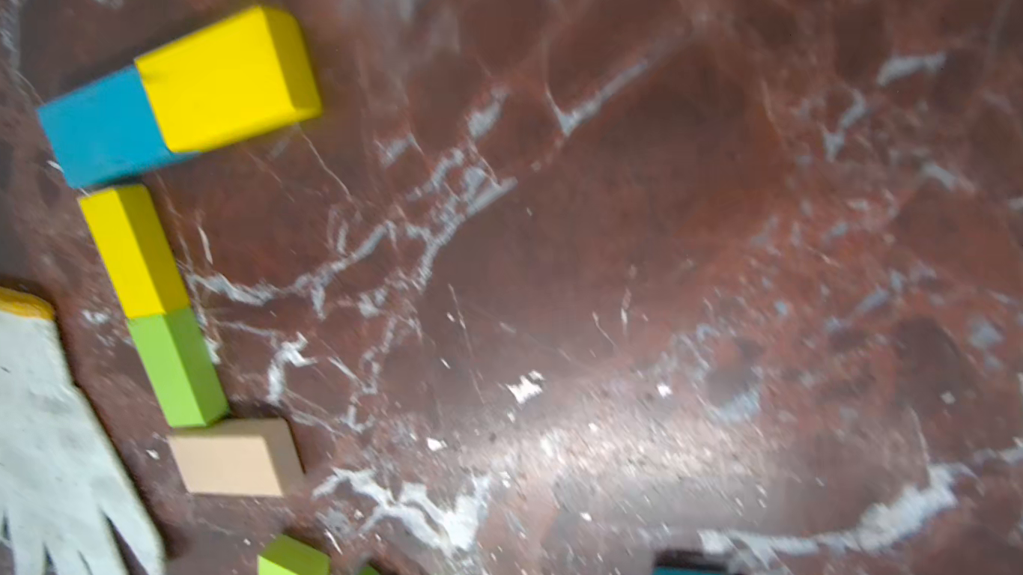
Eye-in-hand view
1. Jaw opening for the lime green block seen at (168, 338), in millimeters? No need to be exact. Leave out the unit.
28
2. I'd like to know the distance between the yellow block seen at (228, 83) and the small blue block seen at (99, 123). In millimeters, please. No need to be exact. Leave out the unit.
67
